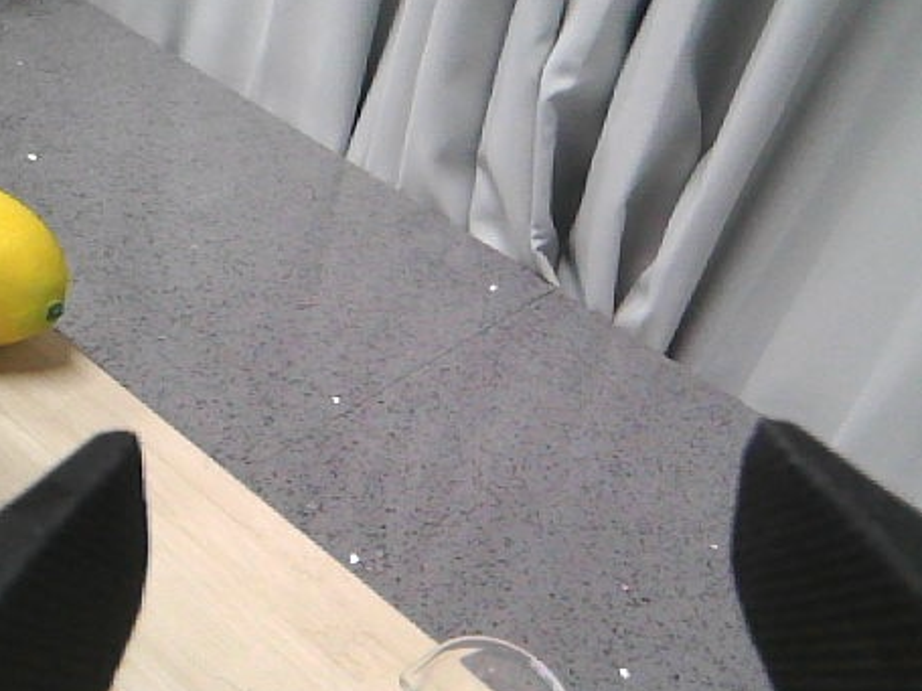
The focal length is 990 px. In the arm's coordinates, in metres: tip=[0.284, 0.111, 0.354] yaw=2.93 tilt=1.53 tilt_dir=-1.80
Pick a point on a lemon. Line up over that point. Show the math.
Lemon: at (15, 258)
Going straight down, the gripper lands: below the picture
Error right in the picture ≈ -0.143 m
Error up in the picture ≈ 0.276 m
Picture right, in the arm's axes = (cos(yaw), sin(yaw)) = (cos(2.93), sin(2.93)) = (-0.978, 0.210)
Picture up, in the arm's axes = (-sin(yaw), cos(yaw)) = (-0.210, -0.978)
Move = error right × picture right + error up × picture up = -0.143 × (-0.978, 0.210) + 0.276 × (-0.210, -0.978) = (0.082, -0.300) m
Goal = tip + move = (0.284, 0.111) + (0.082, -0.300) = (0.366, -0.189) m
Length of the move = √(0.082² + (-0.300)²) = 0.311 m
Lined up before the move (within 0.02 m)? 0.311 ≥ 0.02, so no
